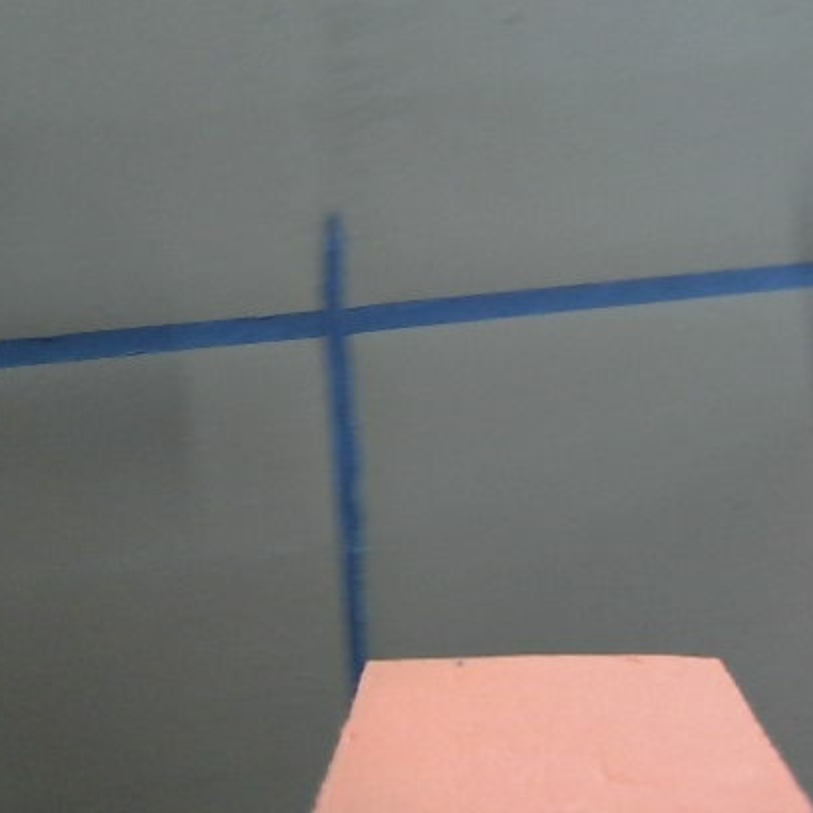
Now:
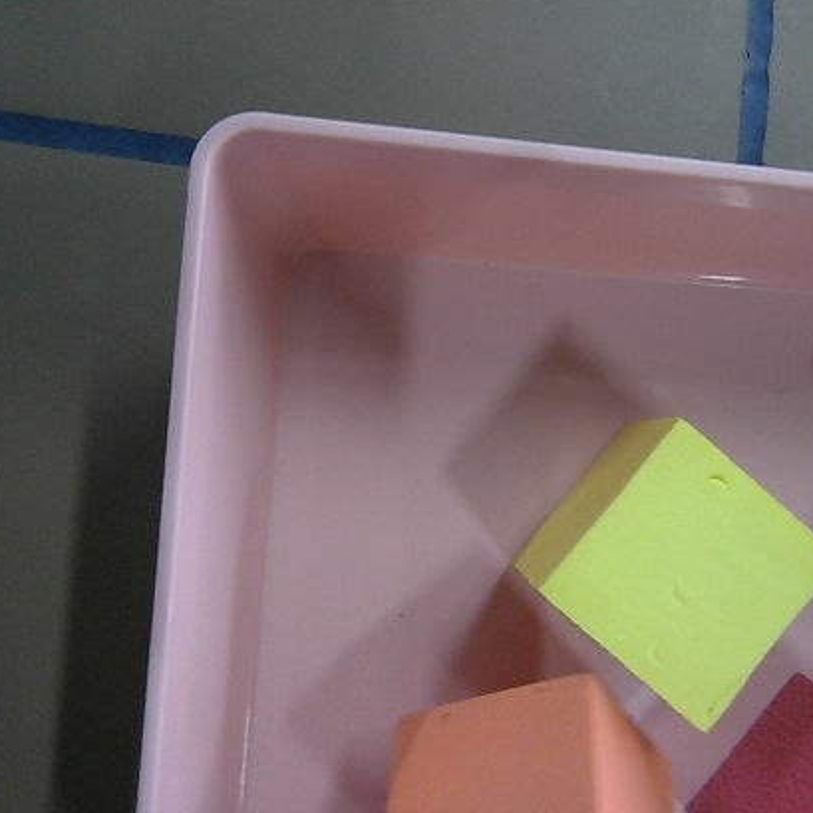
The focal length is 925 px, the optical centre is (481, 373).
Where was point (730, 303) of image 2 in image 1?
out of view
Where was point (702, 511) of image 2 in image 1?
out of view
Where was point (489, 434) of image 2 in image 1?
out of view
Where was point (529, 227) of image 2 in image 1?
out of view
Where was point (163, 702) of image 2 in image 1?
out of view
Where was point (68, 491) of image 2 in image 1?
out of view
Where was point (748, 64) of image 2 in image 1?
out of view
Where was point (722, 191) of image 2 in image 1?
out of view
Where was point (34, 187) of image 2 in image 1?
[755, 319]
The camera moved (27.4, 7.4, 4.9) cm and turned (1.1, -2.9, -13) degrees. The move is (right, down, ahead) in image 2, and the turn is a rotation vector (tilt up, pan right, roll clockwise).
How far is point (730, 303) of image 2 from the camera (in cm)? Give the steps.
Same point in image 1: out of view, so can't triangulate
Estimated depth: about 32.5 cm
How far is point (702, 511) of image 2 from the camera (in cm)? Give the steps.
Same point in image 1: out of view, so can't triangulate
Estimated depth: about 25.8 cm
